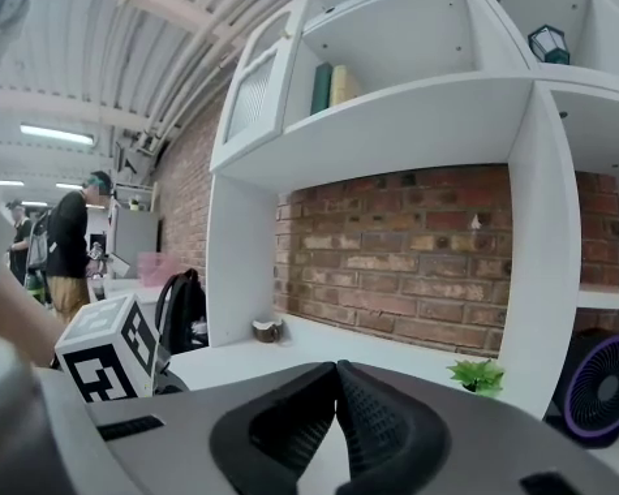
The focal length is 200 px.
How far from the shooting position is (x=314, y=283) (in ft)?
2.303

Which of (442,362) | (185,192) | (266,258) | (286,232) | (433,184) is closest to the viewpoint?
(442,362)

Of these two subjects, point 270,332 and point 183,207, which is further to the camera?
point 183,207

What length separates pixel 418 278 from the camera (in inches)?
18.79

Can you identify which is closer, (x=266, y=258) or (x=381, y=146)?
(x=381, y=146)

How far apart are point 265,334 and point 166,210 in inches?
99.22

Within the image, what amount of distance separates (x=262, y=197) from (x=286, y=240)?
202 millimetres

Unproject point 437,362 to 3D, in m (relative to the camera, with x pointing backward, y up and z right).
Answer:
(-0.346, -0.261, 0.285)

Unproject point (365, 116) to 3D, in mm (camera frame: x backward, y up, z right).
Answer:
(-288, 219, 87)

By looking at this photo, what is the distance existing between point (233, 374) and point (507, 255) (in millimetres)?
733

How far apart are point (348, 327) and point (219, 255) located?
46.3 centimetres

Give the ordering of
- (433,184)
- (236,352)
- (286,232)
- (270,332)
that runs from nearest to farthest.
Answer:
1. (433,184)
2. (236,352)
3. (270,332)
4. (286,232)

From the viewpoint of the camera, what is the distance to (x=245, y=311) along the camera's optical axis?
64.5 centimetres

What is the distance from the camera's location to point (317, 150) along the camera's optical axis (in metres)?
0.418

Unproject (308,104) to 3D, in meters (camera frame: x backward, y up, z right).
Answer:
(-0.427, 0.345, -0.011)

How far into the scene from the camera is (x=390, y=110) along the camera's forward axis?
0.261m

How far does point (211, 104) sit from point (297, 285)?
206.2 cm

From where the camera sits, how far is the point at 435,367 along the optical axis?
0.345 metres

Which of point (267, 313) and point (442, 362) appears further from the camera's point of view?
point (267, 313)

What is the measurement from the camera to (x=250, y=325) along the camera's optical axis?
65.8cm

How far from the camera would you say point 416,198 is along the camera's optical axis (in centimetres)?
49.6

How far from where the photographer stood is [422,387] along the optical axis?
0.062 meters

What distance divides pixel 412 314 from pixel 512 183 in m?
0.407
